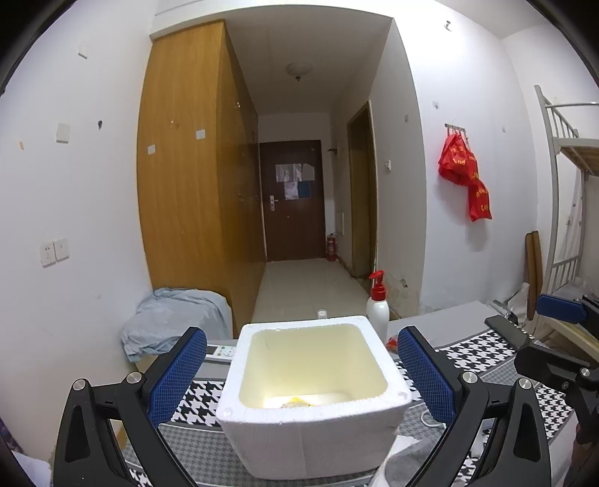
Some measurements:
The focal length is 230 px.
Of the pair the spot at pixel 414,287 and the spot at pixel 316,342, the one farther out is the spot at pixel 414,287.
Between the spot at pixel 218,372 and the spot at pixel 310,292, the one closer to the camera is the spot at pixel 218,372.
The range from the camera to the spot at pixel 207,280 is 4.6 feet.
